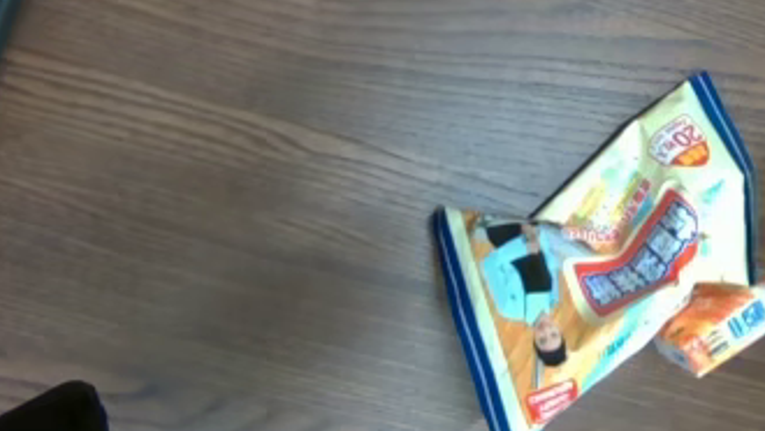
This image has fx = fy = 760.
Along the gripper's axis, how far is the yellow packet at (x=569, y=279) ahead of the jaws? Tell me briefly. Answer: 27.8 cm forward.
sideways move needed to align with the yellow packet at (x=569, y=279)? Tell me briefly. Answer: 4.2 cm to the right or so.
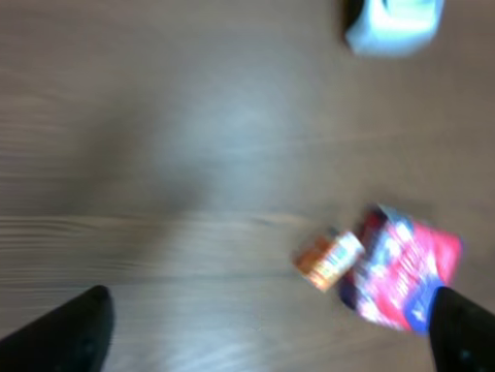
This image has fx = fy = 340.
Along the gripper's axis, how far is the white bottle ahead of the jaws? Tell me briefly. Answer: 33.6 cm forward.
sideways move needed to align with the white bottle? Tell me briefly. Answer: 14.0 cm to the right or so.
